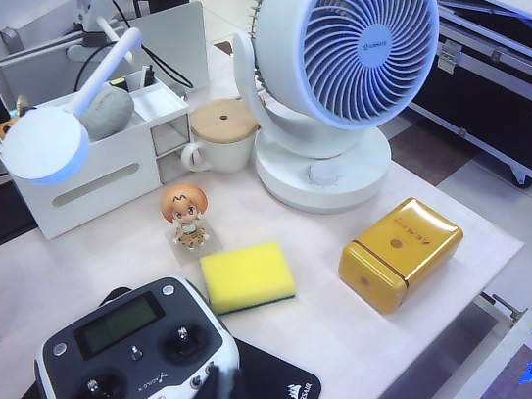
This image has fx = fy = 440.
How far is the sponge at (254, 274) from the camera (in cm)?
52.6
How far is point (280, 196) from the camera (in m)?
0.644
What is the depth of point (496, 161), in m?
1.944
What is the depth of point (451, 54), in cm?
177.0
